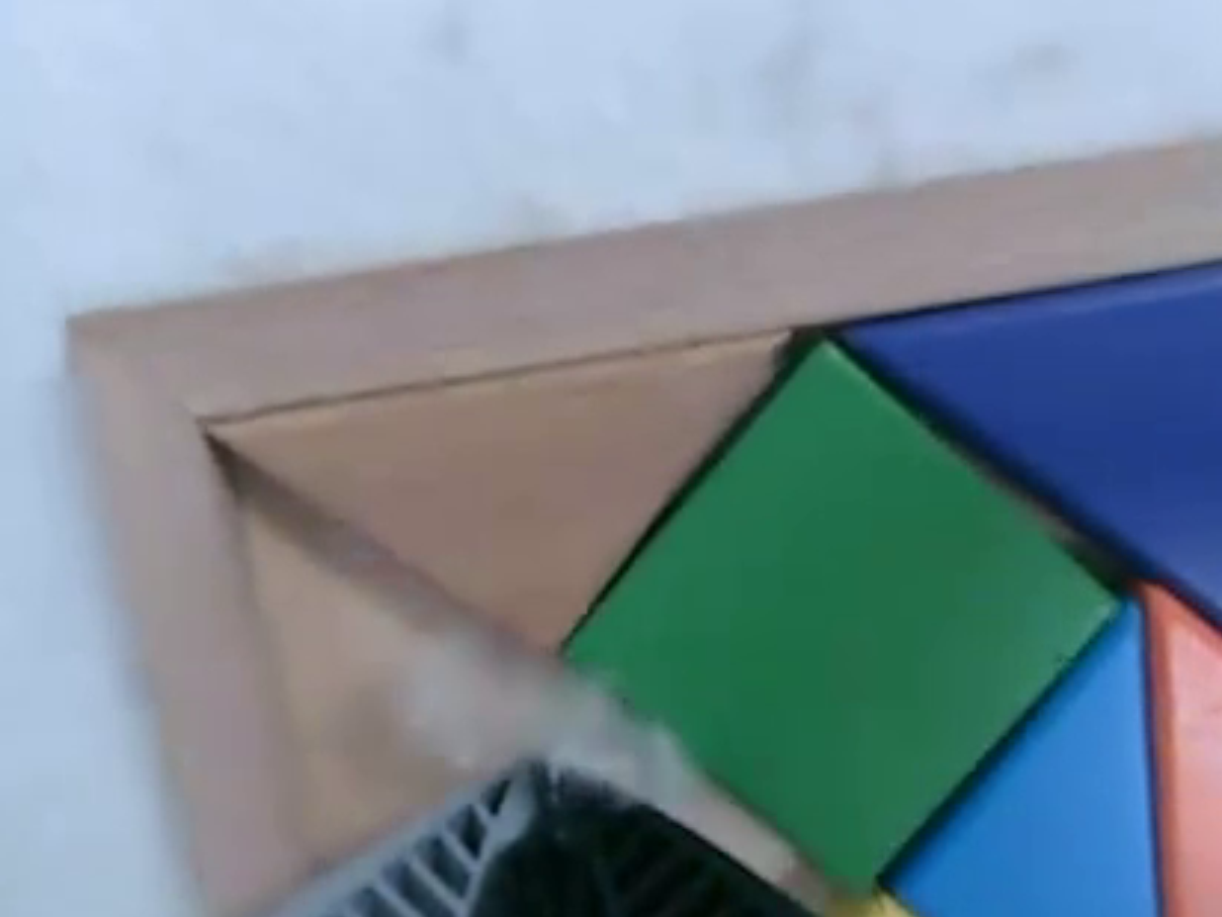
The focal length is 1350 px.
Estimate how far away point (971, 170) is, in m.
0.11
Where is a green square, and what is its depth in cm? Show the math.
Location: (843, 615)
Opposite edges: (712, 774), (973, 466)
Size in the image = sqrt((973 - 712)^2 + (774 - 466)^2) = 404 px
Actual size: about 3.2 cm
Distance = focal length * actual size / size in the image = 1350 * 3.2 / 404 = 10.7 cm
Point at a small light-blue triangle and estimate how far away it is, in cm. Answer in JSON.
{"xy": [1051, 853], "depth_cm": 11.4}
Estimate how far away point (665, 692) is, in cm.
10.9
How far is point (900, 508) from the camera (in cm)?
10.5
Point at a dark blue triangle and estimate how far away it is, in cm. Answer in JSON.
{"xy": [1199, 416], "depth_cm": 10.4}
